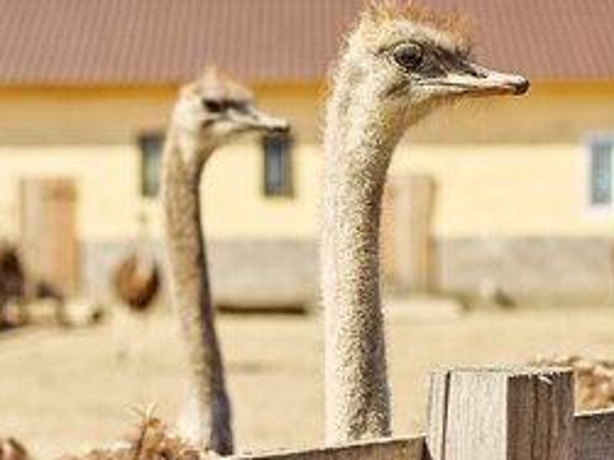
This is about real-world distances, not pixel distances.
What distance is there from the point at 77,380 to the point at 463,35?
1121 cm

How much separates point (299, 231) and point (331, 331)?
2054 centimetres

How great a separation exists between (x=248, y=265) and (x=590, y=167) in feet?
16.9

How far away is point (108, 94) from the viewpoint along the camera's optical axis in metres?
24.1

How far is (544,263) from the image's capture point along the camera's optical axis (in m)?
23.5

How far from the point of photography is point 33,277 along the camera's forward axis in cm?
2371

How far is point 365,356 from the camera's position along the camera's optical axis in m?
2.97

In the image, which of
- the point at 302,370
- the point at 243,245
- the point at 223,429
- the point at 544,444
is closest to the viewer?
the point at 544,444

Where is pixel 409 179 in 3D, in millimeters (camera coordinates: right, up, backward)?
(1476, 720, -23537)

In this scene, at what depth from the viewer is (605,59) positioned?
24093 millimetres

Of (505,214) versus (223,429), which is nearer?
(223,429)

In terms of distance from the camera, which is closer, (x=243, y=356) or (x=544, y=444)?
(x=544, y=444)

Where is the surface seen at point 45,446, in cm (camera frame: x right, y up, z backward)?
(-162, -134, -1030)

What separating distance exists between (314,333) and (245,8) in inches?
327

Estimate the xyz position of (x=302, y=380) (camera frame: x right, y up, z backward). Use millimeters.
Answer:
(-40, -1272, -14003)

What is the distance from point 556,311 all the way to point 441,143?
2.88 m

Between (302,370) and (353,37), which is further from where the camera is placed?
(302,370)

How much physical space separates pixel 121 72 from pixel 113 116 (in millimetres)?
660

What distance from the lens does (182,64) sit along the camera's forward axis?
2412 centimetres

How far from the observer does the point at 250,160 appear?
77.8ft

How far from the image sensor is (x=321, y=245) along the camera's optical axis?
10.7 feet

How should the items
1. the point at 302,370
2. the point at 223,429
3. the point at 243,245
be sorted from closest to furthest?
1. the point at 223,429
2. the point at 302,370
3. the point at 243,245

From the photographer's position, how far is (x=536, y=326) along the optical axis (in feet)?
66.2
